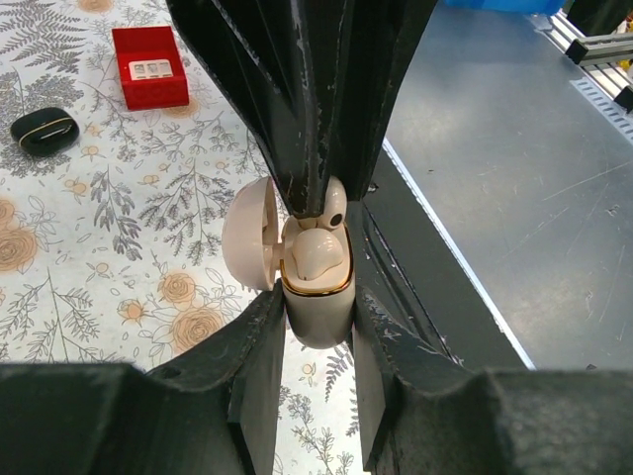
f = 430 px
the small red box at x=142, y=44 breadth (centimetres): 7
